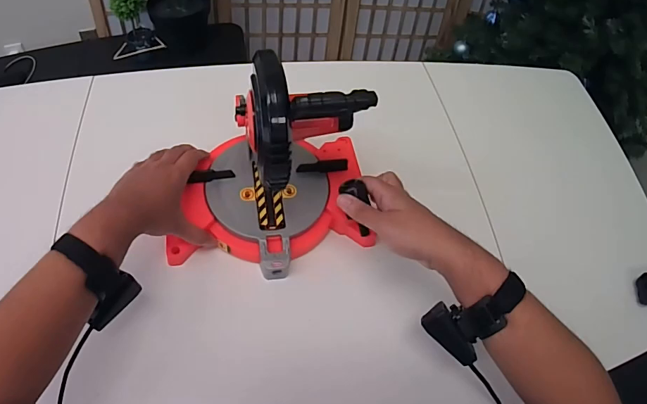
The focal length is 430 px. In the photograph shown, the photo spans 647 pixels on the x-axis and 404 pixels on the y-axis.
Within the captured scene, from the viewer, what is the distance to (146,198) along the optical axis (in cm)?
41.5

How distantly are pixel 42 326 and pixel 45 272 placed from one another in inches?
2.00

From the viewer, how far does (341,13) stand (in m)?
1.285

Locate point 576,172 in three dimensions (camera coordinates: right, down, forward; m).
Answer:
(0.436, -0.042, 0.647)

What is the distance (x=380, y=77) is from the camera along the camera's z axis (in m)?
0.718

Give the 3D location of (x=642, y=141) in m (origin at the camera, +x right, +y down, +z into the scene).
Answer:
(1.018, -0.161, 1.072)

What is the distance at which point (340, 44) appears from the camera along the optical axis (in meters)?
1.395

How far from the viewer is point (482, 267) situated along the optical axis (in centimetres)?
37.9

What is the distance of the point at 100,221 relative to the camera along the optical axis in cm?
36.7

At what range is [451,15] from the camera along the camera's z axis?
4.423ft

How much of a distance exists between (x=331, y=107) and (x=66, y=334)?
308mm

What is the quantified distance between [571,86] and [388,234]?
635 mm

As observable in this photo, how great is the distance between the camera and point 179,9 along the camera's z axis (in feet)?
3.422

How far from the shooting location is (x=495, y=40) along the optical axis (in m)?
1.122

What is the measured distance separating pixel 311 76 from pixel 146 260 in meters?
0.395

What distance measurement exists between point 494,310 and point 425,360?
5.55 inches

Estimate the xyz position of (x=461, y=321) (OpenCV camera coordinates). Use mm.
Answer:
(138, 117, 400)

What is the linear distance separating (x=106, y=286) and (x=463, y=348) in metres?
0.354
